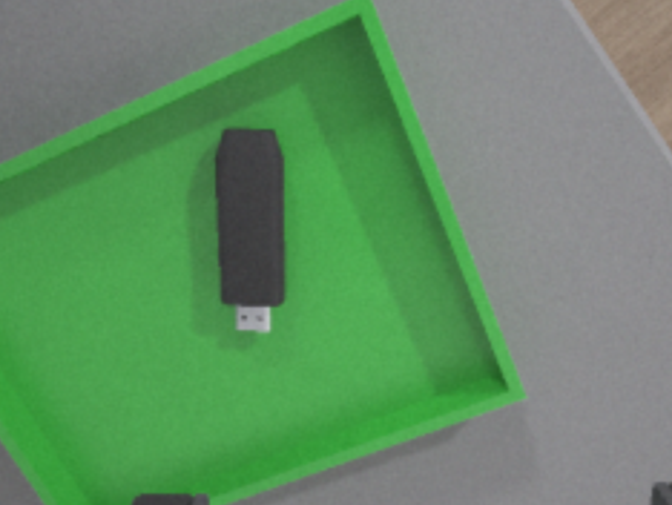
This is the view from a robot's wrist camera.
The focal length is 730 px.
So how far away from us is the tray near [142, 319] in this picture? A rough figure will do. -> 18 cm
